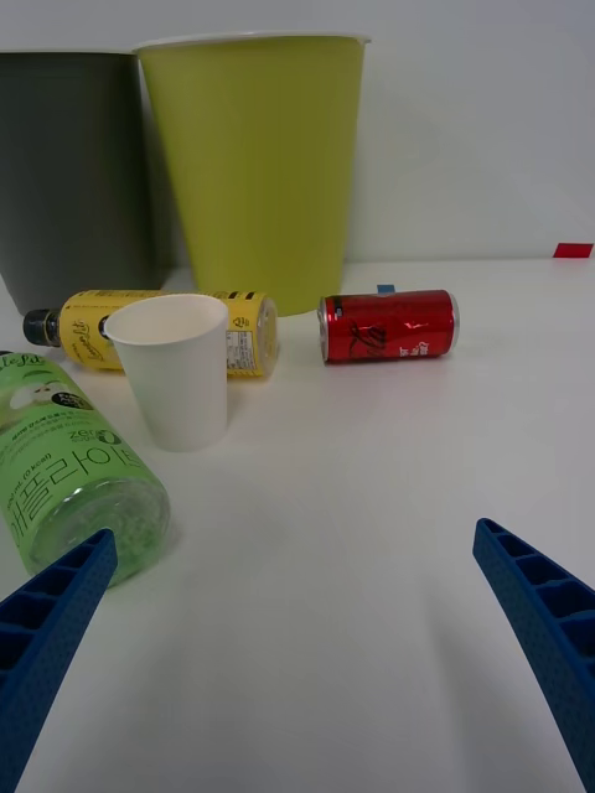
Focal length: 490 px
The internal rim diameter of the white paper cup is 2.5 inches.
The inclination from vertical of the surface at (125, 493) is 6 deg.
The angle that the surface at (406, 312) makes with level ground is 45 deg.
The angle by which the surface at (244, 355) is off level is 85 deg.
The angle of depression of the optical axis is 32 deg.
